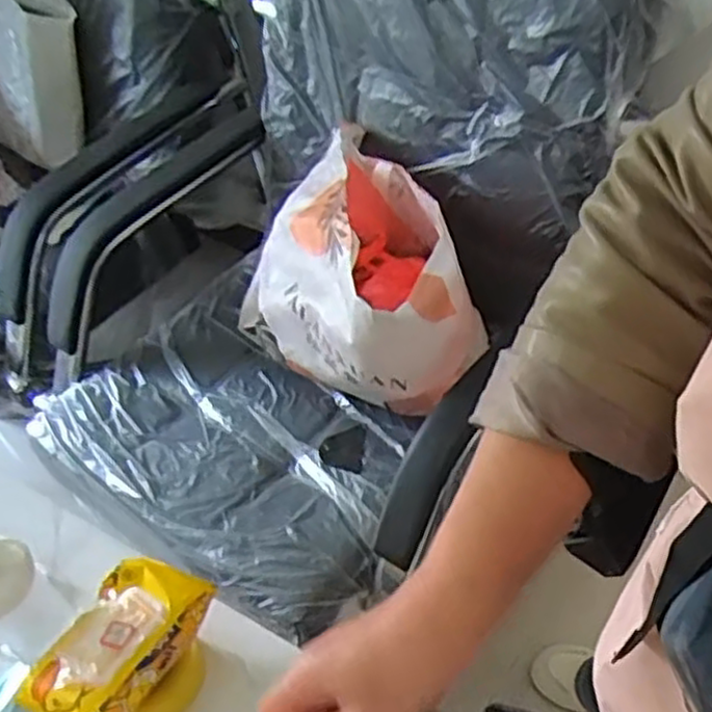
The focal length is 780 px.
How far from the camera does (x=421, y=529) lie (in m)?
0.873

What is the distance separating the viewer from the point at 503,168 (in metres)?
1.041

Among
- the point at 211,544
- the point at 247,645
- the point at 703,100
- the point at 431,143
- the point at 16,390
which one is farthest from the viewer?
the point at 16,390

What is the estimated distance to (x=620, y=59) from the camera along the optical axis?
0.910 m

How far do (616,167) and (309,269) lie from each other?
0.711 metres

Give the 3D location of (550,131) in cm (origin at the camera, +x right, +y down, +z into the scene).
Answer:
(24.4, -27.2, 98.6)

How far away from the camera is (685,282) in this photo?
32.3cm

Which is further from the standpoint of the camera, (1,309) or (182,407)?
(1,309)

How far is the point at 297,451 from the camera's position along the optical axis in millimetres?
1055

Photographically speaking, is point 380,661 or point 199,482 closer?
point 380,661

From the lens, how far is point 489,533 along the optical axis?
1.076 ft

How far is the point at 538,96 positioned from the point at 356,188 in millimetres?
249

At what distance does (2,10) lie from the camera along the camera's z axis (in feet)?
5.072

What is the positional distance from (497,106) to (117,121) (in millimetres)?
688

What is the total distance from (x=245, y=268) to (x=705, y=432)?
1.175 m

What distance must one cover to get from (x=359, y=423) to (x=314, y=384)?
0.267ft

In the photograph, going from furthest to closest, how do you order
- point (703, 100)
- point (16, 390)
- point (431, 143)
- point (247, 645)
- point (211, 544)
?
1. point (16, 390)
2. point (431, 143)
3. point (211, 544)
4. point (247, 645)
5. point (703, 100)

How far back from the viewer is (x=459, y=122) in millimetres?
1068

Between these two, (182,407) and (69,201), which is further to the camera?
(69,201)

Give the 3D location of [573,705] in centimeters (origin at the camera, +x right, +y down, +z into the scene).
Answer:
(34.0, 54.8, 112.1)

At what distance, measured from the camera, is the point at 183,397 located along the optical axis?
116.4cm

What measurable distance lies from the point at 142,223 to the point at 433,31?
0.488 metres

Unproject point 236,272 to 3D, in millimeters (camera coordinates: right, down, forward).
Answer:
(-182, -124, 1324)
